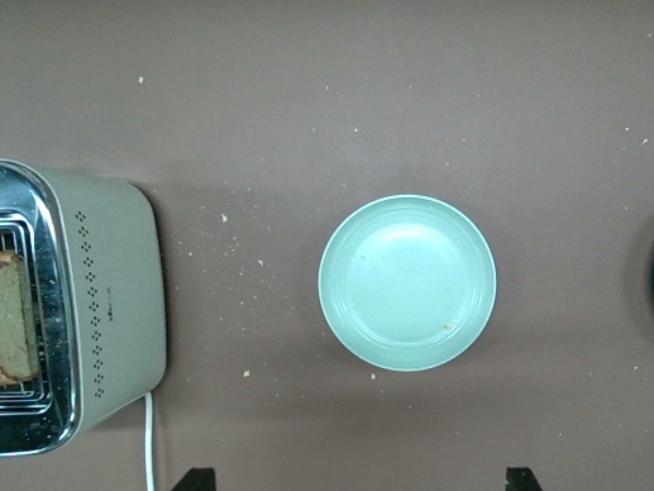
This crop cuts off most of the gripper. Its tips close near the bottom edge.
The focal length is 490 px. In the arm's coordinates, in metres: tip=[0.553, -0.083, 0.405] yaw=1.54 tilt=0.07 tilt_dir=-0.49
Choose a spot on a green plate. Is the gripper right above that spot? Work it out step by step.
Green plate: at (407, 282)
Where the gripper would land: (395, 293)
Error right in the image: about 0.015 m
Error up in the image: about 0.012 m
Image right, in the arm's axes = (cos(yaw), sin(yaw)) = (cos(1.54), sin(1.54)) = (0.031, 1.000)
Image up, in the arm's axes = (-sin(yaw), cos(yaw)) = (-1.000, 0.031)
Move = error right * image right + error up * image up = 0.015 * (0.031, 1.000) + 0.012 * (-1.000, 0.031) = (-0.012, 0.015) m
New position = tip + move = (0.553, -0.083) + (-0.012, 0.015) = (0.541, -0.068) m
Distance to move = sqrt((-0.012)^2 + 0.015^2) = 0.019 m
Lined up (within 0.02 m)? 0.019 < 0.02, so yes
